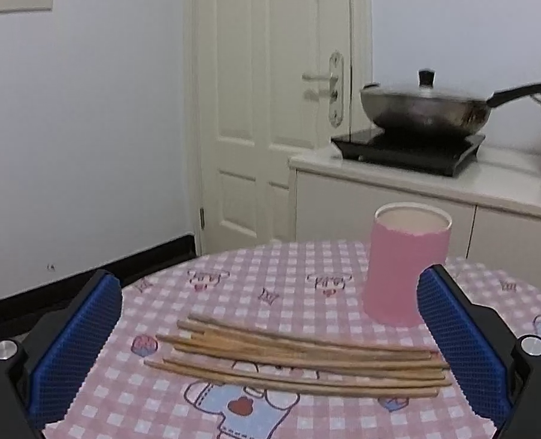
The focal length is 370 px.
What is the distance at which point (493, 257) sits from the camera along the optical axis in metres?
0.542

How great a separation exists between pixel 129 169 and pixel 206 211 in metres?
0.444

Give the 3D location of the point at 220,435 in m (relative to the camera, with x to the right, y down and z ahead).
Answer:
(-0.036, 0.161, 0.238)

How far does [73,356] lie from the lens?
0.262 ft

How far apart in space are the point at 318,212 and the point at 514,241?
0.392 m

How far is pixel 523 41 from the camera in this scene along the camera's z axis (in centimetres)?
73.8

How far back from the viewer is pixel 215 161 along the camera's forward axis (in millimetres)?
1684

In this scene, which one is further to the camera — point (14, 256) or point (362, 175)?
point (14, 256)

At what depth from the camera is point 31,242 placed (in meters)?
1.319

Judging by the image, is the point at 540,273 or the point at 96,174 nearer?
the point at 540,273

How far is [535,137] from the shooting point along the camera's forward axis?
2.656ft

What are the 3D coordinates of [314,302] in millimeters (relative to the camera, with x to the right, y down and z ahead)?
(48, 93, 405)

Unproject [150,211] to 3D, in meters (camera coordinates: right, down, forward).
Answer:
(-0.580, -0.031, 1.733)

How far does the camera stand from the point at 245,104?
4.809 feet

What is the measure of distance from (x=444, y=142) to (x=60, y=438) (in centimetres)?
78.2

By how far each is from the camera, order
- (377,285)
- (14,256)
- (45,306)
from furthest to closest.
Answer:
(45,306)
(14,256)
(377,285)

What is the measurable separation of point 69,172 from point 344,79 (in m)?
1.146

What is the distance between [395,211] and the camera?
382 millimetres

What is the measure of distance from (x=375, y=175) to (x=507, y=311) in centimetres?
36.9

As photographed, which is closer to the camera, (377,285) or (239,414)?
(239,414)

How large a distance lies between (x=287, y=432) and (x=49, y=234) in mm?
1477

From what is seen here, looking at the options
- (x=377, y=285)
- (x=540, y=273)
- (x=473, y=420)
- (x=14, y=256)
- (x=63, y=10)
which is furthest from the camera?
(x=14, y=256)

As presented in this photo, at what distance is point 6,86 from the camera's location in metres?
1.081
